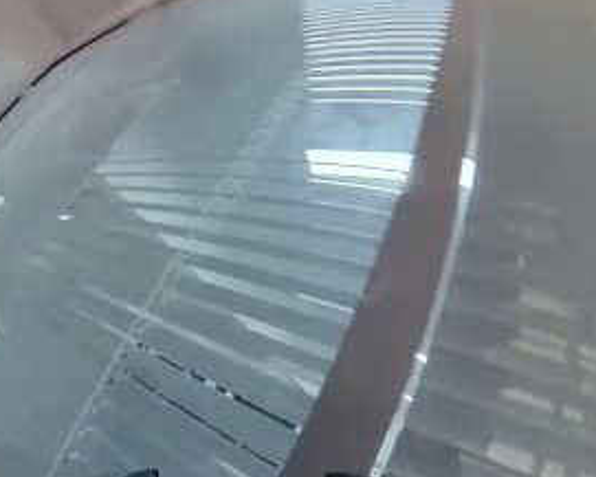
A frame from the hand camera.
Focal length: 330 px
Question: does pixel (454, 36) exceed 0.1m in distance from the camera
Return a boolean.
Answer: True

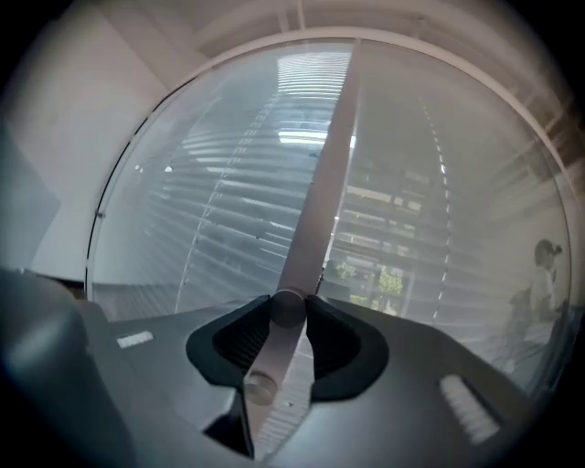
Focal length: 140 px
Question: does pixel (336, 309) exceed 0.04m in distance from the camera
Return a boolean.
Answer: True

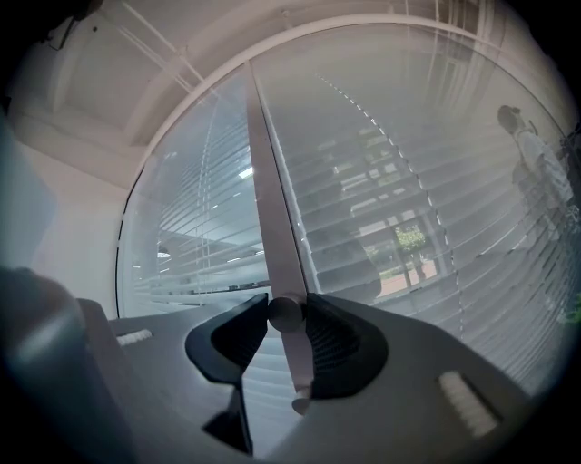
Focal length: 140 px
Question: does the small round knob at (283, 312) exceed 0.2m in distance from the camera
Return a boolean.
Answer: False

